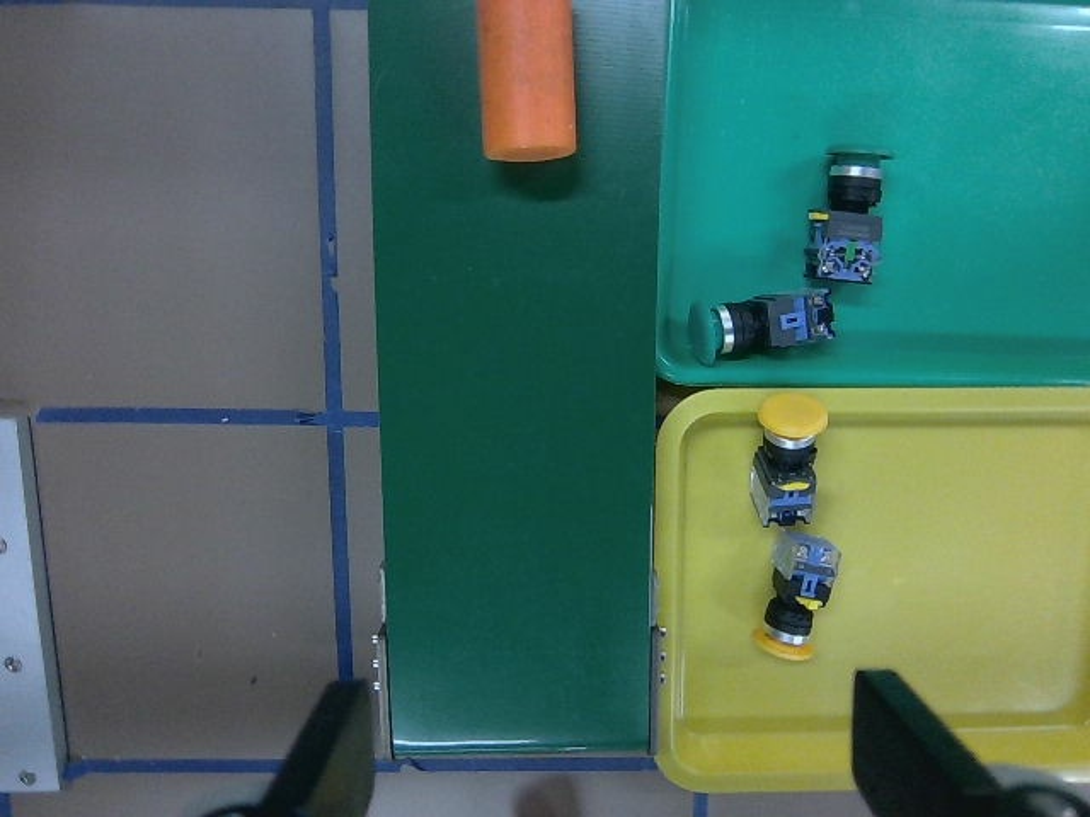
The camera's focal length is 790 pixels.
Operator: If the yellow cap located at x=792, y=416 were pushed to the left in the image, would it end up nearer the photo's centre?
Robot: yes
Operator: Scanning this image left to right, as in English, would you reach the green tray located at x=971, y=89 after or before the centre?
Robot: after
